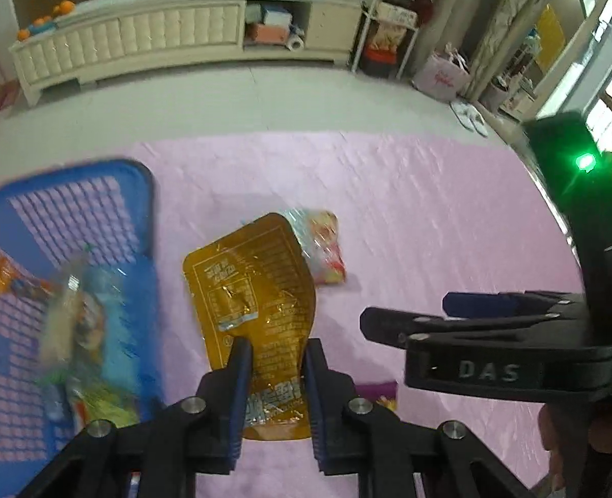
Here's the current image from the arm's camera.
Prompt: Between the spot at <261, 360> and the blue basket seen at <65, 207>, how much farther out is the latter? I need it in inches. Answer in JSON.
Response: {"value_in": 3.8}

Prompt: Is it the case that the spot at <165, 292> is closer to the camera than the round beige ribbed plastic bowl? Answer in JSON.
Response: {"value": null}

